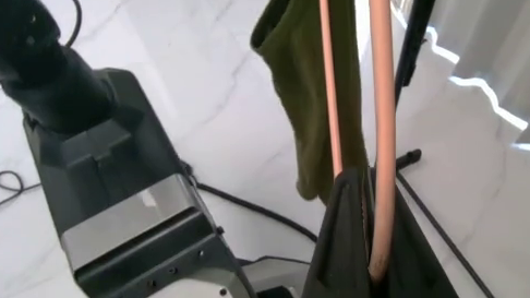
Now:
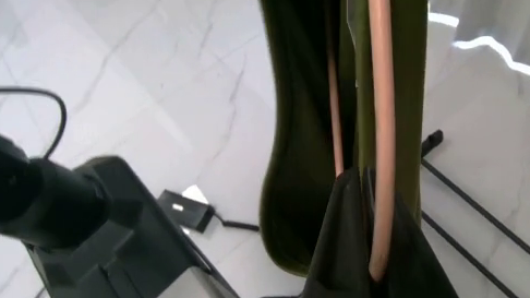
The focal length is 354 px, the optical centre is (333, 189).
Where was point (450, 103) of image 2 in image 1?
[434, 129]
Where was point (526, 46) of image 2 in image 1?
[512, 96]
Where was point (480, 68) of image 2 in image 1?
[468, 105]
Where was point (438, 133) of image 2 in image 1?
[417, 152]
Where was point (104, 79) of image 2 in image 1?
[113, 23]
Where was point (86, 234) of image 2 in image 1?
[87, 126]
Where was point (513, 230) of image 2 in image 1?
[462, 254]
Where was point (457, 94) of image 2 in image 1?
[442, 123]
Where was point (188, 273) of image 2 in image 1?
[172, 178]
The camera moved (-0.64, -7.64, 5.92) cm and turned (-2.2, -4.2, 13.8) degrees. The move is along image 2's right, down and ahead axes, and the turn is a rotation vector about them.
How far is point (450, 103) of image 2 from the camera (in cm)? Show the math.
Same point in image 1: (434, 129)
Lens distortion: small
Corrected for the turn = (434, 129) rotated by (2.2, 4.2, -13.8) degrees = (444, 87)
Shift in y = 87 - 103 = -16 px
Pixels from centre = 87 - 189 = -102 px
Depth = (focal length × move down - pixels from centre × move ahead) / shift = (354 × (-7.64) - (-102) × 5.92) / (-16) = (-2704.56 - (-603.84)) / (-16) = -2100.72 / (-16) = 131.3 cm
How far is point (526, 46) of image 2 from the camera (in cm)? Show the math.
Same point in image 1: (512, 96)
Lens distortion: small
Corrected for the turn = (512, 96) rotated by (2.2, 4.2, -13.8) degrees = (517, 32)
Shift in y = 32 - 46 = -14 px
Pixels from centre = 32 - 189 = -157 px
Depth = (focal length × move down - pixels from centre × move ahead) / shift = (354 × (-7.64) - (-157) × 5.92) / (-14) = (-2704.56 - (-929.44)) / (-14) = -1775.12 / (-14) = 126.8 cm
